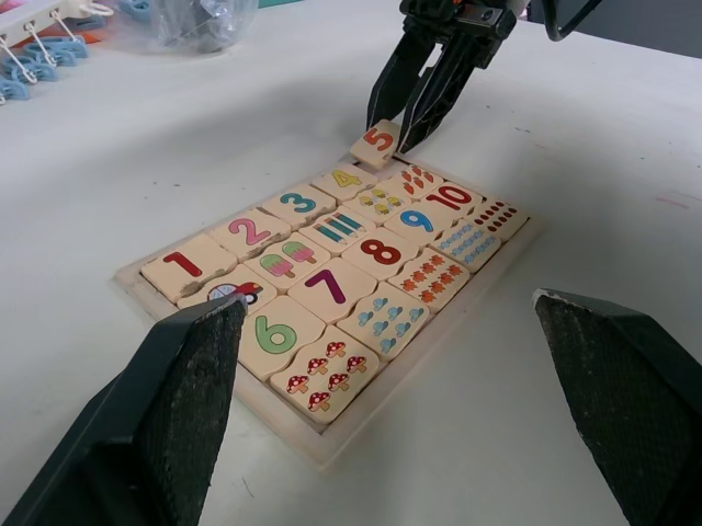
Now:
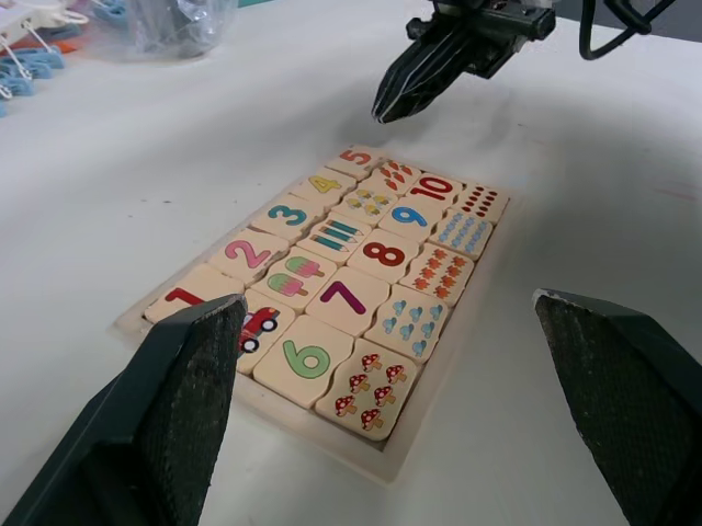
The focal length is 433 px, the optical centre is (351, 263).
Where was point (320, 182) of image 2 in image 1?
[342, 177]
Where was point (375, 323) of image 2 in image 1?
[351, 314]
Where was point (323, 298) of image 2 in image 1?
[307, 283]
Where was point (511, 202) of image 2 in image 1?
[530, 222]
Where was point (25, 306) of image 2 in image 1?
[44, 248]
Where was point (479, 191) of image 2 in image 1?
[498, 206]
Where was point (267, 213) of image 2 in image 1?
[279, 198]
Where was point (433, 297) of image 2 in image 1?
[417, 300]
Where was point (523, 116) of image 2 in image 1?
[570, 141]
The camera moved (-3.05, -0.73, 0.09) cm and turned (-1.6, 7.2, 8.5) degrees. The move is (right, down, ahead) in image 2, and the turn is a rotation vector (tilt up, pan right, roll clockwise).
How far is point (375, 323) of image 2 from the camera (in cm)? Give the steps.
In image 1: (351, 314)
Lens distortion: small
Without the rotation = (351, 314) rotated by (1.6, -7.2, -8.5) degrees = (303, 306)
Shift in x = 303 - 375 = -72 px
Pixels from centre = 303 - 351 = -48 px
Depth = (focal length × move right - pixels from centre × move ahead) / shift = (433 × (-3.05) - (-48) × 0.09) / (-72) = (-1320.65 - (-4.32)) / (-72) = -1316.33 / (-72) = 18.3 cm
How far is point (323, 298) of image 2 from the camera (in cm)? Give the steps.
In image 1: (307, 283)
Lens distortion: small
Without the rotation = (307, 283) rotated by (1.6, -7.2, -8.5) degrees = (254, 282)
Shift in x = 254 - 323 = -69 px
Pixels from centre = 254 - 351 = -97 px
Depth = (focal length × move right - pixels from centre × move ahead) / shift = (433 × (-3.05) - (-97) × 0.09) / (-69) = (-1320.65 - (-8.73)) / (-69) = -1311.92 / (-69) = 19.0 cm
